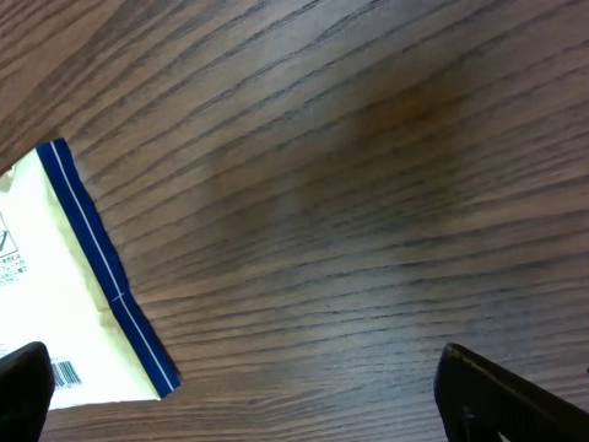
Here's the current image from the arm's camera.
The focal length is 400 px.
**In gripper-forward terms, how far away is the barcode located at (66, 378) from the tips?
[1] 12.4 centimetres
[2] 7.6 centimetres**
[2] 7.6 centimetres

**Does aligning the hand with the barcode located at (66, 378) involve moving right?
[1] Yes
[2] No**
[2] No

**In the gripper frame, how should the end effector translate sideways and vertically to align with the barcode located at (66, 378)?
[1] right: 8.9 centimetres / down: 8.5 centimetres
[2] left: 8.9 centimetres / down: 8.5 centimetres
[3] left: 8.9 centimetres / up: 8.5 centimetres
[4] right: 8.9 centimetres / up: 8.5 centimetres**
[2] left: 8.9 centimetres / down: 8.5 centimetres

